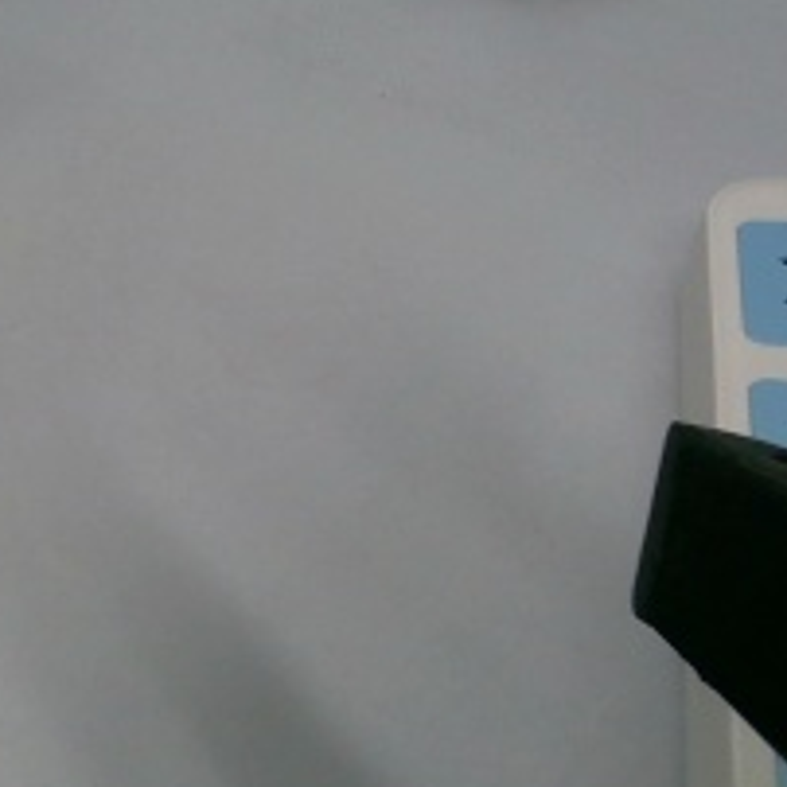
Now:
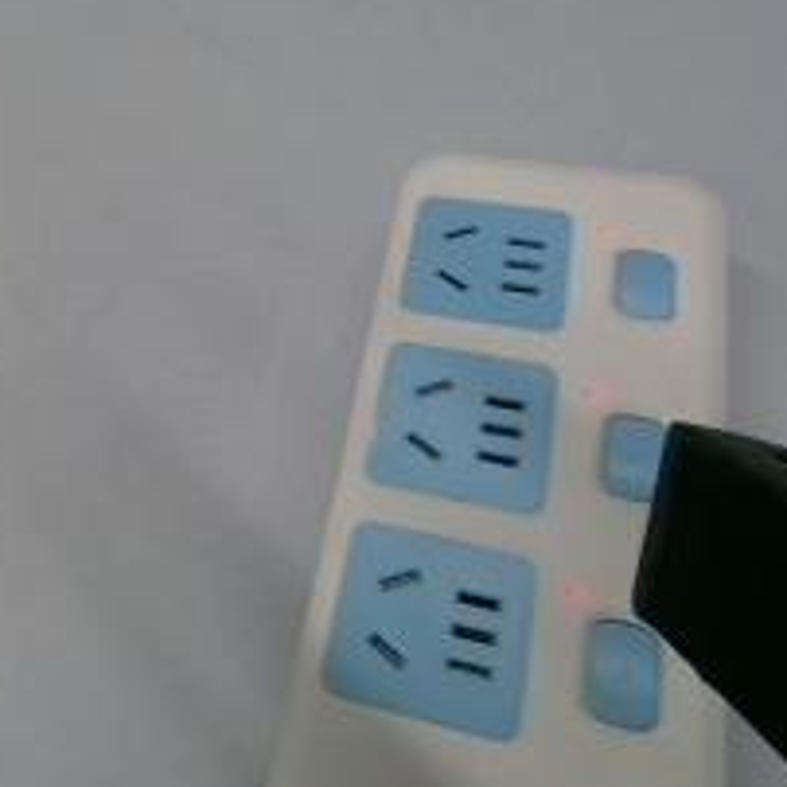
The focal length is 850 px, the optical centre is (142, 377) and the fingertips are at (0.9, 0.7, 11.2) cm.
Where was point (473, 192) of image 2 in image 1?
out of view
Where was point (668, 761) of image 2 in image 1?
out of view
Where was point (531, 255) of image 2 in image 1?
out of view
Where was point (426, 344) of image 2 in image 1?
out of view
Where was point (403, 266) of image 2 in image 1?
[737, 296]
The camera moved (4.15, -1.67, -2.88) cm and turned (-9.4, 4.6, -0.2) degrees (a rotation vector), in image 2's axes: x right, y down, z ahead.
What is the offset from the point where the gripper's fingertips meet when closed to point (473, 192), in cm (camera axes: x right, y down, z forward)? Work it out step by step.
Same point in image 1: out of view, so can't triangulate
Depth ≈ 20.1 cm
Right of the camera = (x - centre x) · depth / focal length = (473 - 142) · 20.1 / 850 = 7.8 cm
Down from the camera = (y - centre y) · depth / focal length = (192 - 377) · 20.1 / 850 = -4.4 cm
From the fingertips = (right, down, depth) - fingertips = (7.8, -4.4, 20.1) - (0.9, 0.7, 11.2) = (6.9, -5.1, 8.9) cm
Between the fingers? no
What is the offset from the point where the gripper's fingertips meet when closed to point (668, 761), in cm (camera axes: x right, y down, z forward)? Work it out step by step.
Same point in image 1: out of view, so can't triangulate
Depth ≈ 14.0 cm
Right of the camera ≈ 8.8 cm
Down from the camera ≈ 6.4 cm
From the fingertips = (right, down, depth) - fingertips = (8.8, 6.4, 14.0) - (0.9, 0.7, 11.2) = (7.9, 5.7, 2.8) cm
Between the fingers? no
